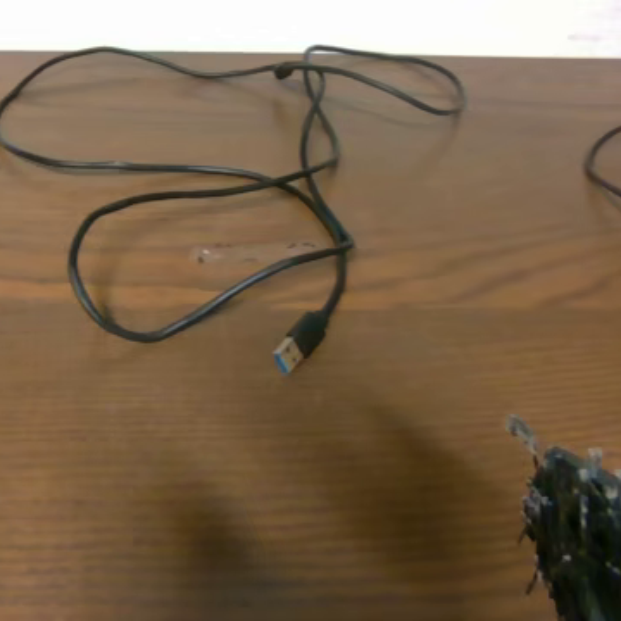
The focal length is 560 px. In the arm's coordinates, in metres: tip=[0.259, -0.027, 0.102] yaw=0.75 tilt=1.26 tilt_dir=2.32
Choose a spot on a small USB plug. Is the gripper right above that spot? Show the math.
Small USB plug: at (302, 338)
Going straight down, the gripper lands: below the image
Error right in the image: about 0.030 m
Error up in the image: about 0.139 m
Image right, in the arm's axes = (cos(yaw), sin(yaw)) = (cos(0.75), sin(0.75)) = (0.732, 0.682)
Image up, in the arm's axes = (-sin(yaw), cos(yaw)) = (-0.682, 0.732)
Move = error right * image right + error up * image up = 0.030 * (0.732, 0.682) + 0.139 * (-0.682, 0.732) = (-0.073, 0.122) m
Target = tip + move = (0.259, -0.027) + (-0.073, 0.122) = (0.186, 0.095) m
Distance to move = sqrt((-0.073)^2 + 0.122^2) = 0.142 m
Lined up (within 0.02 m)? 0.142 >= 0.02, so no
